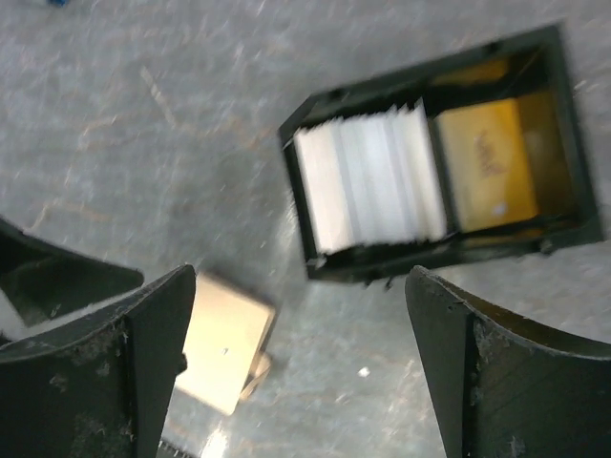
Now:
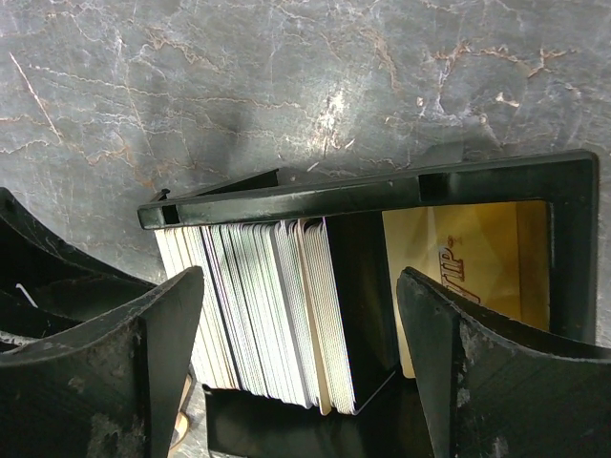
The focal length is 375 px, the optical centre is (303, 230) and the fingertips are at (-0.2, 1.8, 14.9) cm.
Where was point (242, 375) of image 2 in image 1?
[360, 226]
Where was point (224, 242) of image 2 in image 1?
[355, 129]
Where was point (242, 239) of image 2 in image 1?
[368, 124]
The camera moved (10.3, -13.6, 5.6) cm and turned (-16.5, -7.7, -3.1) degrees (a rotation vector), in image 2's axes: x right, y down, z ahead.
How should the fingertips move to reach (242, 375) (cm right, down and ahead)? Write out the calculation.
Same point in image 1: (360, 226)
Lens distortion: small
With the camera's turn undone = (360, 226) rotated by (16.5, 7.7, 3.1) degrees = (420, 117)
Shift in y = 117 - 375 = -258 px
Pixels from centre = 117 - 230 = -113 px
Depth = (focal length * move down - pixels from centre * move ahead) / shift = (375 * (-13.6) - (-113) * 5.6) / (-258) = (-5100 - (-632.8)) / (-258) = -4467.2 / (-258) = 17.3 cm
Right of the camera = (x - centre x) * depth / focal length = (242 - 303) * 17.3 / 375 = -2.8 cm
Down from the camera = (y - centre y) * depth / focal length = (375 - 230) * 17.3 / 375 = 6.7 cm
From the fingertips = (right, down, depth) - fingertips = (-2.8, 6.7, 17.3) - (-0.2, 1.8, 14.9) = (-2.6, 4.9, 2.4) cm
Between the fingers? no
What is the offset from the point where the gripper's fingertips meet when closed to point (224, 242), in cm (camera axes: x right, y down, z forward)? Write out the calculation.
Same point in image 1: (355, 129)
Lens distortion: small
With the camera's turn undone = (355, 129) rotated by (16.5, 7.7, 3.1) degrees = (428, -1)
Shift in y = -1 - 242 = -243 px
Pixels from centre = -1 - 230 = -231 px
Depth = (focal length * move down - pixels from centre * move ahead) / shift = (375 * (-13.6) - (-231) * 5.6) / (-243) = (-5100 - (-1293.6)) / (-243) = -3806.4 / (-243) = 15.7 cm
Right of the camera = (x - centre x) * depth / focal length = (224 - 303) * 15.7 / 375 = -3.3 cm
Down from the camera = (y - centre y) * depth / focal length = (242 - 230) * 15.7 / 375 = 0.5 cm
From the fingertips = (right, down, depth) - fingertips = (-3.3, 0.5, 15.7) - (-0.2, 1.8, 14.9) = (-3.1, -1.3, 0.8) cm
Between the fingers? maybe
